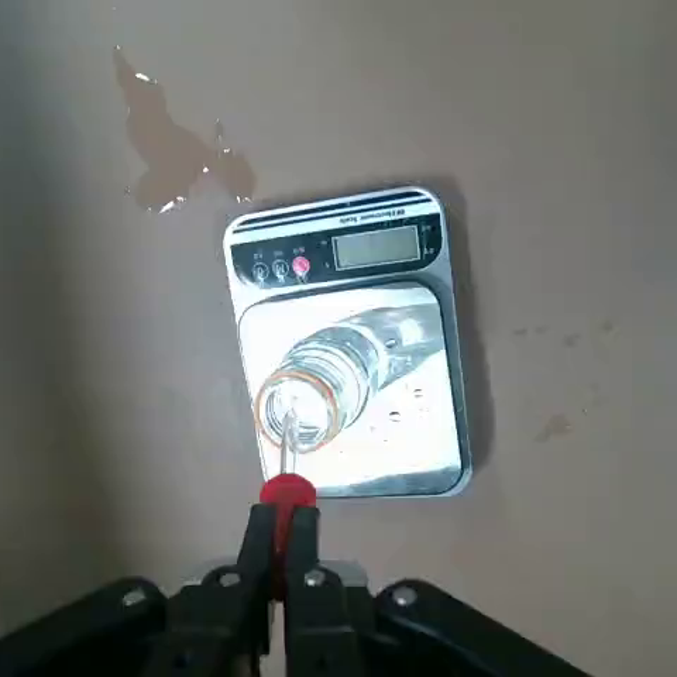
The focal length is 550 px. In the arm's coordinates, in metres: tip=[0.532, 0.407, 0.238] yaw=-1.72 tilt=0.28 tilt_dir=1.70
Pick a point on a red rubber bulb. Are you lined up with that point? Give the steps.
Red rubber bulb: pixel (289, 491)
Spot straight below the gripper: (391, 368)
Gap right in the image ~ -0.001 m
Gap up in the image ~ 0.009 m, ignoring height (the point only appears below the landing spot because of the viewpoint)
Image right, in the arm's axes = (cos(yaw), sin(yaw)) = (cos(-1.72), sin(-1.72)) = (-0.149, -0.989)
Image up, in the arm's axes = (-sin(yaw), cos(yaw)) = (0.989, -0.149)
Move = gap right * image right + gap up * image up = -0.001 * (-0.149, -0.989) + 0.009 * (0.989, -0.149) = (0.009, 0.000) m
New position = tip + move = (0.532, 0.407) + (0.009, 0.000) = (0.541, 0.407) m
Distance to move = sqrt(0.009**2 + 0.000**2) = 0.009 m
Lined up (within 0.02 m)? 0.009 < 0.02, so yes
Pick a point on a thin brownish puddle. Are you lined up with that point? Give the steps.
Thin brownish puddle: pixel (177, 148)
Spot straight below the gripper: (391, 368)
Gap right in the image ~ -0.160 m
Gap up in the image ~ 0.145 m
Image right, in the arm's axes = (cos(yaw), sin(yaw)) = (cos(-1.72), sin(-1.72)) = (-0.149, -0.989)
Image up, in the arm's axes = (-sin(yaw), cos(yaw)) = (0.989, -0.149)
Move = gap right * image right + gap up * image up = -0.160 * (-0.149, -0.989) + 0.145 * (0.989, -0.149) = (0.167, 0.137) m
New position = tip + move = (0.532, 0.407) + (0.167, 0.137) = (0.699, 0.544) m
Distance to move = sqrt(0.167**2 + 0.137**2) = 0.216 m
Lined up (within 0.02 m)? 0.216 >= 0.02, so no
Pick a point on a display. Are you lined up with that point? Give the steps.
Display: pixel (375, 250)
Spot straight below the gripper: (391, 368)
Gap right in the image ~ -0.013 m
Gap up in the image ~ 0.074 m
Image right, in the arm's axes = (cos(yaw), sin(yaw)) = (cos(-1.72), sin(-1.72)) = (-0.149, -0.989)
Image up, in the arm's axes = (-sin(yaw), cos(yaw)) = (0.989, -0.149)
Move = gap right * image right + gap up * image up = -0.013 * (-0.149, -0.989) + 0.074 * (0.989, -0.149) = (0.075, 0.002) m
New position = tip + move = (0.532, 0.407) + (0.075, 0.002) = (0.607, 0.409) m
Distance to move = sqrt(0.075**2 + 0.002**2) = 0.075 m
Lined up (within 0.02 m)? 0.075 >= 0.02, so no
